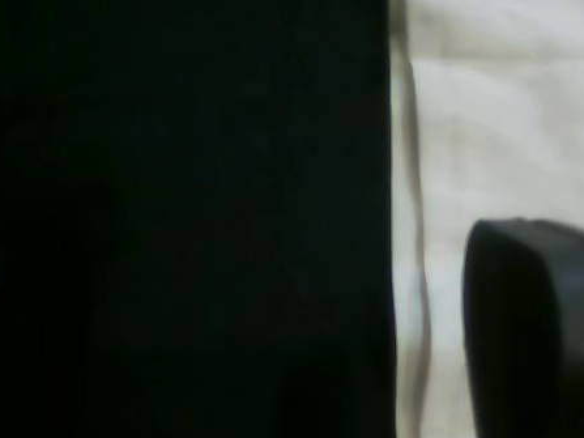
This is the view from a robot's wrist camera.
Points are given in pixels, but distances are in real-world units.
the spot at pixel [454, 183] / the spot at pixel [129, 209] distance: 0.10 m
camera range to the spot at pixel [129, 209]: 0.21 m
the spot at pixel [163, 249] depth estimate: 0.21 m
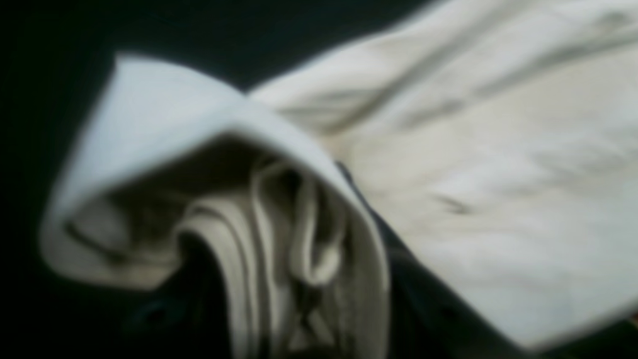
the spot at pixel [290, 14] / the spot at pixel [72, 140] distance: 0.16 m
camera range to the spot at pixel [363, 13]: 0.22 m
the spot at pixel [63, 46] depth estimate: 0.22 m
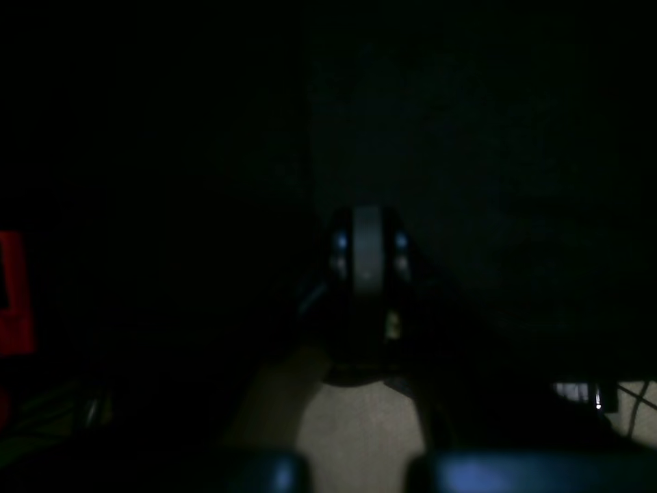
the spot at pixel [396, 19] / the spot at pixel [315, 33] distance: 0.03 m
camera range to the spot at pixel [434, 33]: 0.14 m
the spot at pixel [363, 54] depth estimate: 0.14 m
